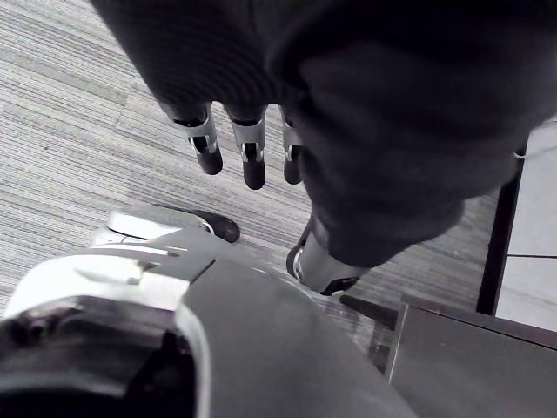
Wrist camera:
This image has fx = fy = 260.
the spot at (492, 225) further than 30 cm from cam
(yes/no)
yes
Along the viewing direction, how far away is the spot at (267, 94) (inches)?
2.9 in
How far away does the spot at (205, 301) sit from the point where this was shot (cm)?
8.7 cm
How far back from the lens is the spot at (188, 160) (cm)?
55.3 cm
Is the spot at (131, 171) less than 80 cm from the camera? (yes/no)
yes
